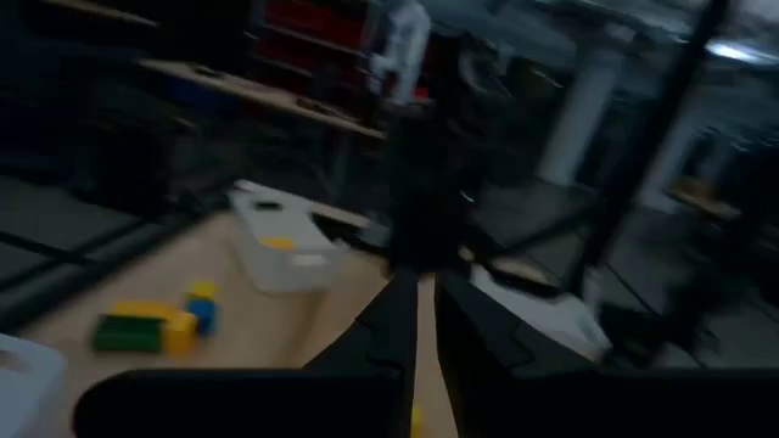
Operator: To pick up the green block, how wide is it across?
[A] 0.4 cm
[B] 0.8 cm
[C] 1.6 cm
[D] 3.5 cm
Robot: D
